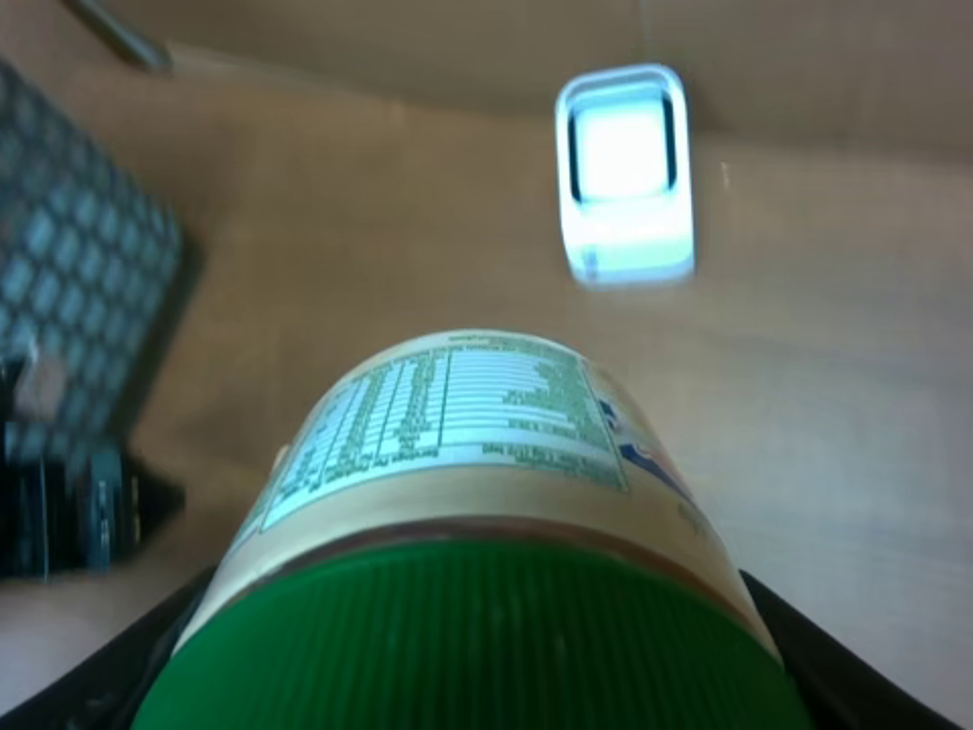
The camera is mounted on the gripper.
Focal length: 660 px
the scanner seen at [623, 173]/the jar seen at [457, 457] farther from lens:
the scanner
